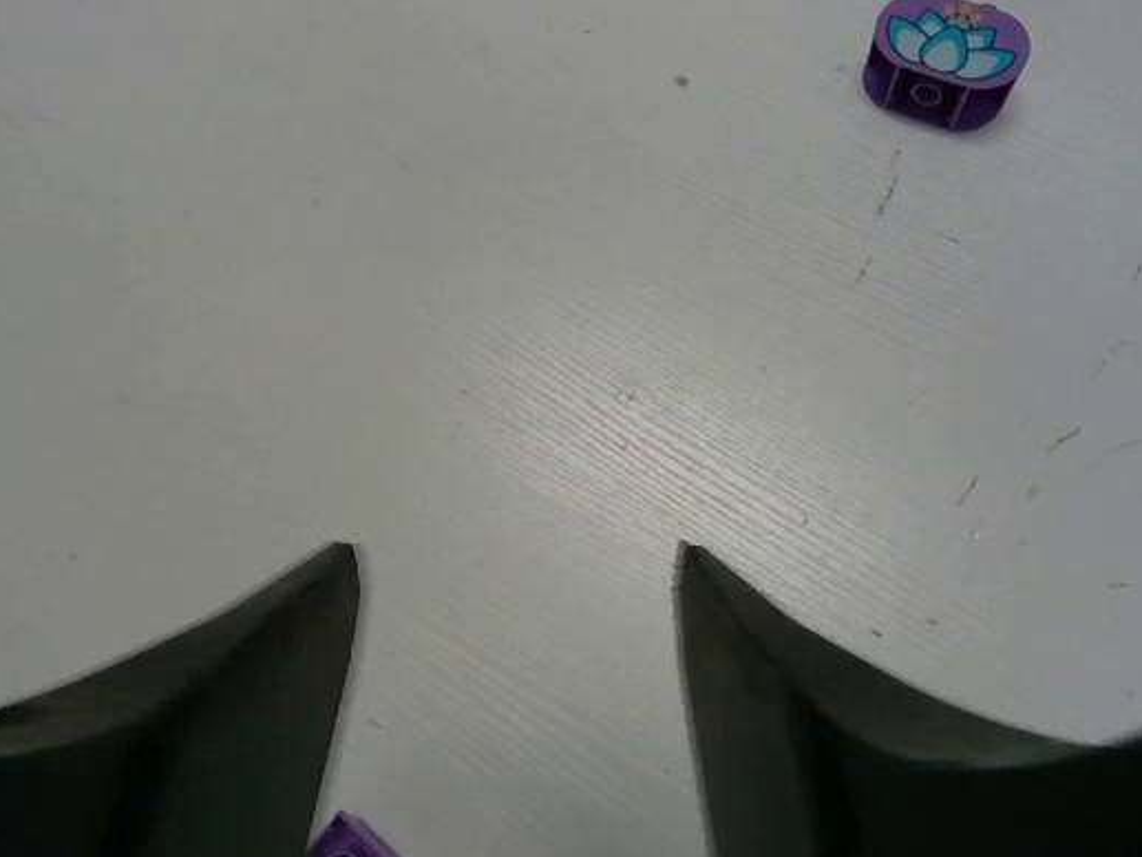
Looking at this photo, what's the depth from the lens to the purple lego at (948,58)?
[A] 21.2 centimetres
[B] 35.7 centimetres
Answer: [B] 35.7 centimetres
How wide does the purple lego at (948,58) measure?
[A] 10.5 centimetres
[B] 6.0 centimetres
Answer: [B] 6.0 centimetres
